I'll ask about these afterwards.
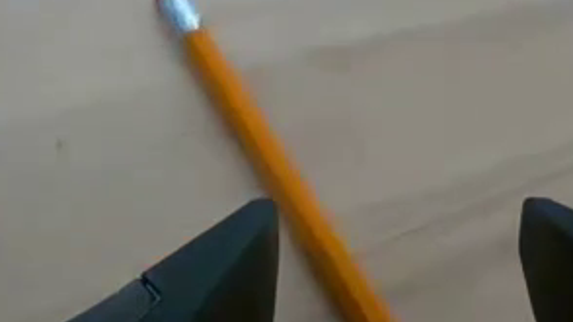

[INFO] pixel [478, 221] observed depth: 15.2 centimetres
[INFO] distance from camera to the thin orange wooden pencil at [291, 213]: 14.9 centimetres
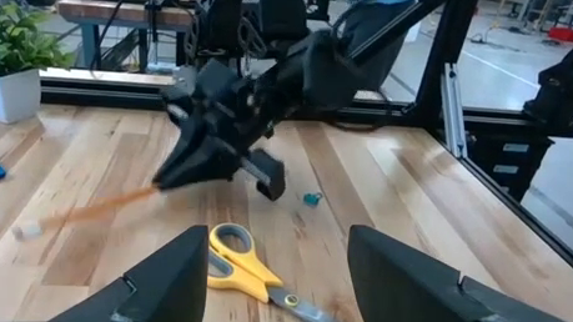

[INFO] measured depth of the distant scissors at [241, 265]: 33.4 centimetres
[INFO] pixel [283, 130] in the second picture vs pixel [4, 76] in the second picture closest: pixel [4, 76] in the second picture
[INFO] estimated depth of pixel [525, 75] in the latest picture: 418.0 centimetres
